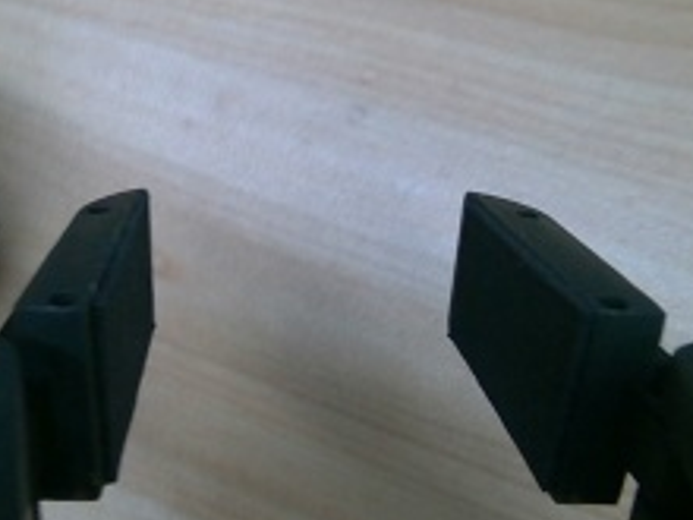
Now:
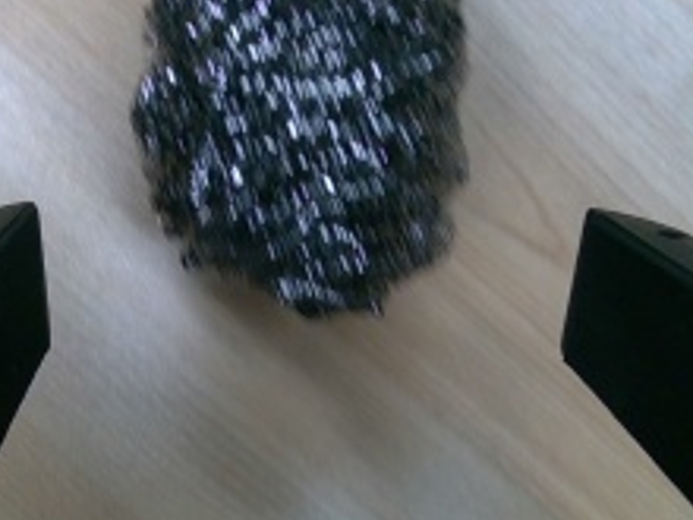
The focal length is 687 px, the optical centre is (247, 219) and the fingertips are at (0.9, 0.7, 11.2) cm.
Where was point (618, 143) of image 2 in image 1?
[185, 163]
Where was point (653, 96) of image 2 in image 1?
[195, 118]
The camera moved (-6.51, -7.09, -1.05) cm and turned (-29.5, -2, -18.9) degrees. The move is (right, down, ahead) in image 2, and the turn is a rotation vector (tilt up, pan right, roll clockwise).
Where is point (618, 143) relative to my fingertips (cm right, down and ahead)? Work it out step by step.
Match in image 1: (185, 163)
Lens distortion: small
Corrected for the turn = (185, 163) rotated by (29.5, 2, 18.9) degrees = (292, -257)
Shift in y = -257 - 143 = -400 px
Pixels from centre = -257 - 219 = -476 px
Depth = (focal length × move down - pixels from centre × move ahead) / shift = (687 × (-7.09) - (-476) × (-1.05)) / (-400) = (-4870.83 - 499.8) / (-400) = -5370.63 / (-400) = 13.4 cm
Right of the camera = (x - centre x) × depth / focal length = (618 - 247) × 13.4 / 687 = 7.2 cm
Down from the camera = (y - centre y) × depth / focal length = (143 - 219) × 13.4 / 687 = -1.5 cm
From the fingertips = (right, down, depth) - fingertips = (7.2, -1.5, 13.4) - (0.9, 0.7, 11.2) = (6.3, -2.2, 2.2) cm
Between the fingers? no
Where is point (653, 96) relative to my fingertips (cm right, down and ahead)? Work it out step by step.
Match in image 1: (195, 118)
Lens distortion: small
Corrected for the turn = (195, 118) rotated by (29.5, 2, 18.9) degrees = (323, -318)
Shift in y = -318 - 96 = -414 px
Pixels from centre = -318 - 219 = -537 px
Depth = (focal length × move down - pixels from centre × move ahead) / shift = (687 × (-7.09) - (-537) × (-1.05)) / (-414) = (-4870.83 - 563.85) / (-414) = -5434.68 / (-414) = 13.1 cm
Right of the camera = (x - centre x) × depth / focal length = (653 - 247) × 13.1 / 687 = 7.7 cm
Down from the camera = (y - centre y) × depth / focal length = (96 - 219) × 13.1 / 687 = -2.3 cm
From the fingertips = (right, down, depth) - fingertips = (7.7, -2.3, 13.1) - (0.9, 0.7, 11.2) = (6.8, -3.0, 1.9) cm
Between the fingers? no
